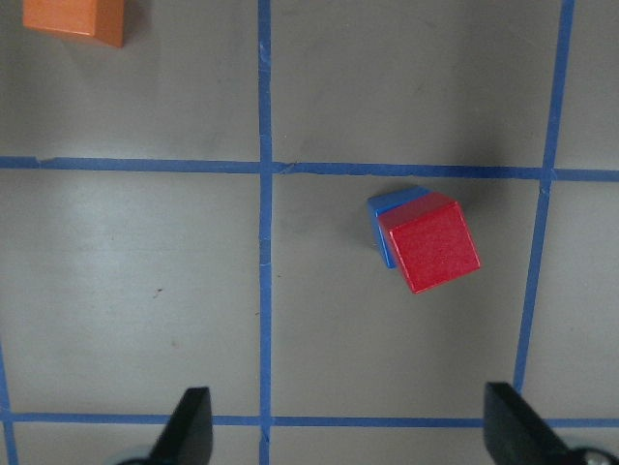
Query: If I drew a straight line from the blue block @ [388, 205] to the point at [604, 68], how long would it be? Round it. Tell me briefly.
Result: Roughly 0.21 m.
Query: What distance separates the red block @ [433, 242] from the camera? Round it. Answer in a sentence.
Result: It's about 0.29 m away.
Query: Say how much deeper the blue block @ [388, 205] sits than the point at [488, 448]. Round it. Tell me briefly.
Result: Around 0.20 m deeper.
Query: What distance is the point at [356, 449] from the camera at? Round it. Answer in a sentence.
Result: It's about 0.44 m away.
